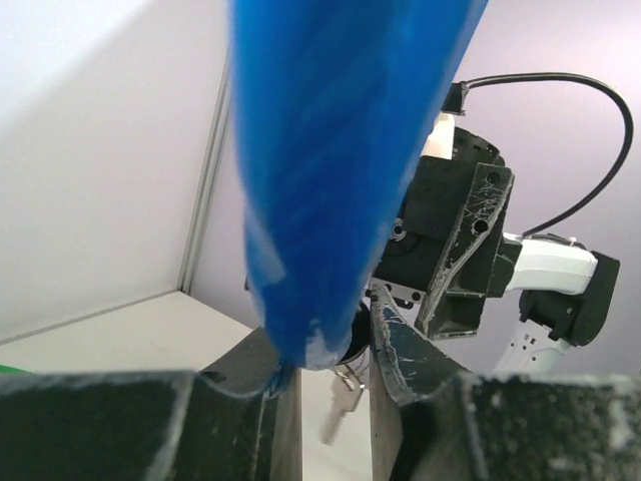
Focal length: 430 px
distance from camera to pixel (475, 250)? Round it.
About 0.26 m from the camera.
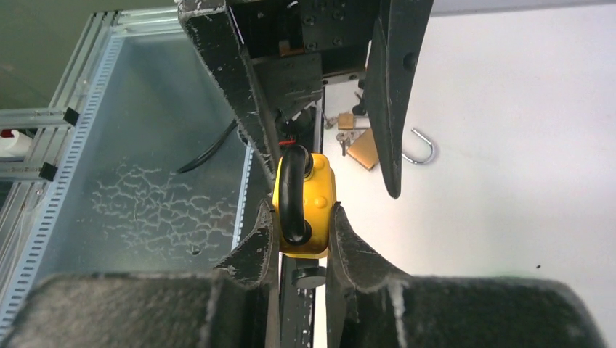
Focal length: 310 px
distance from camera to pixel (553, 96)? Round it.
About 0.51 m from the camera.
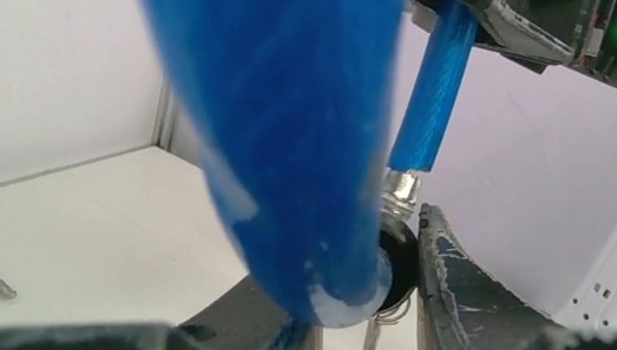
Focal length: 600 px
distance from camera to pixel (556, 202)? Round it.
About 0.85 m from the camera.
